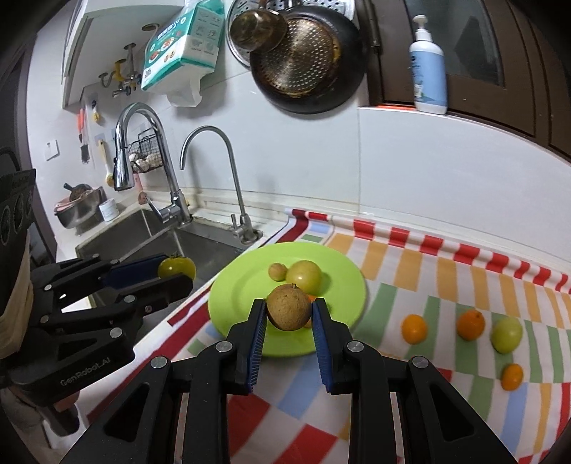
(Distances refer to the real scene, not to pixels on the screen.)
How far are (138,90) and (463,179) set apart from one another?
108.1 cm

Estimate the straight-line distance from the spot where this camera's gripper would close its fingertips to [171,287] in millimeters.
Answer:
80

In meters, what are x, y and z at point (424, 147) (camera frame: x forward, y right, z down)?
(0.283, 0.221, -0.161)

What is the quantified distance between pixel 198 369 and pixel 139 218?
1.032 metres

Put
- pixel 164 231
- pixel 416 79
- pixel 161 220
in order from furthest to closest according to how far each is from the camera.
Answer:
pixel 164 231
pixel 161 220
pixel 416 79

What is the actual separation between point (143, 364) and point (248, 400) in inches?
6.21

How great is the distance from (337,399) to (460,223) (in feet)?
1.144

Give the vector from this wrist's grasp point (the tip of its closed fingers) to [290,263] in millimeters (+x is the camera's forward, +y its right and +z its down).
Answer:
(235, 1, -7)

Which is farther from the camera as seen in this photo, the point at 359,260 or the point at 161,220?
the point at 161,220

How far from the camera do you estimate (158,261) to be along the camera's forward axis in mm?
152

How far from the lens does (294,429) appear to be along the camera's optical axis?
0.509 ft

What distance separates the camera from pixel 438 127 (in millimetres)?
251

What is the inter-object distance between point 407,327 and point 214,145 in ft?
1.918

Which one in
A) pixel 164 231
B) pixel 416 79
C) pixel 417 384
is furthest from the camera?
pixel 164 231

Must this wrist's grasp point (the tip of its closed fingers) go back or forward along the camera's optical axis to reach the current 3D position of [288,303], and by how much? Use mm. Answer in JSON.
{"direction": "back", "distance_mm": 21}

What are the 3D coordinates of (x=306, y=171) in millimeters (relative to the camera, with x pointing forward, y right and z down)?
(432, 36, -151)

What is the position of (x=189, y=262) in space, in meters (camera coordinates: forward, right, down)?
(0.149, -0.072, 0.012)

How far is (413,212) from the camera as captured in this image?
0.353 metres

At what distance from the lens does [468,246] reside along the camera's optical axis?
11.53 inches

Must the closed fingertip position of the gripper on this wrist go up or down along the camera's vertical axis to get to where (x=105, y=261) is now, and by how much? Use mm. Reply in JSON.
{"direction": "up", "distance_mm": 24}

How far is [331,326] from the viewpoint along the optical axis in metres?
0.092

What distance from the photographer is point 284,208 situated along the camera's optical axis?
0.493 m

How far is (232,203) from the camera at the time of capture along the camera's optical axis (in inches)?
22.87

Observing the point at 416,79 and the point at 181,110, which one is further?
the point at 181,110

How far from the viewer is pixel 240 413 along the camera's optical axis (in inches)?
6.78

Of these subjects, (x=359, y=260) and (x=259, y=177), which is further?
(x=259, y=177)

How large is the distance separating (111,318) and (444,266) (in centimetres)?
43.3
